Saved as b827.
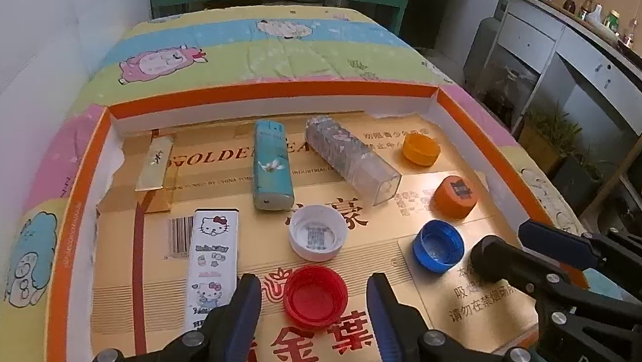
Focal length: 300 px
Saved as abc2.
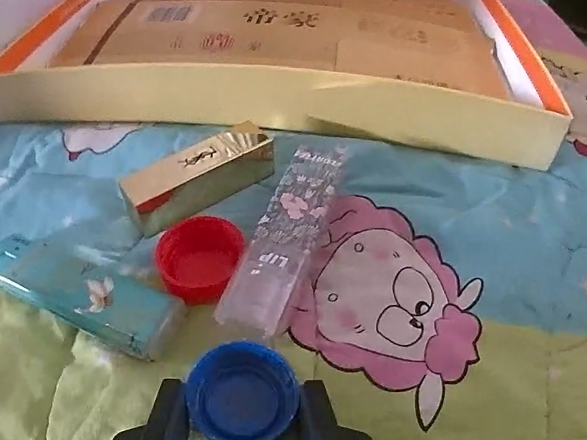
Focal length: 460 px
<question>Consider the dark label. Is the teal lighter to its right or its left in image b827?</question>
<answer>Left</answer>
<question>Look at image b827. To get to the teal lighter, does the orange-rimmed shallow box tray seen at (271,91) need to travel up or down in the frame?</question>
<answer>Down</answer>
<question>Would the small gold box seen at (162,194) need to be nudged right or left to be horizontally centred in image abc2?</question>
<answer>Right</answer>
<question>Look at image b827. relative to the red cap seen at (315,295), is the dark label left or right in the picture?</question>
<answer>Right</answer>
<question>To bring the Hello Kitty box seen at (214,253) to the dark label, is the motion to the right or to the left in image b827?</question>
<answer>Right</answer>
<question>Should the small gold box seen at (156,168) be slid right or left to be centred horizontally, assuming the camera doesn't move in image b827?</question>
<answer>Right</answer>
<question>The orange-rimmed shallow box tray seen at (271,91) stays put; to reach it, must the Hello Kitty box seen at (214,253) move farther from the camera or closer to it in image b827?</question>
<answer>Farther</answer>
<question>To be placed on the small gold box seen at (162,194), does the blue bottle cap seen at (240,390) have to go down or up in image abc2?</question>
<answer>Up</answer>
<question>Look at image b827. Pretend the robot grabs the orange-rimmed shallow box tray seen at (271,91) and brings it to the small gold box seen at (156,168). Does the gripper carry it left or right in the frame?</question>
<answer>Left</answer>
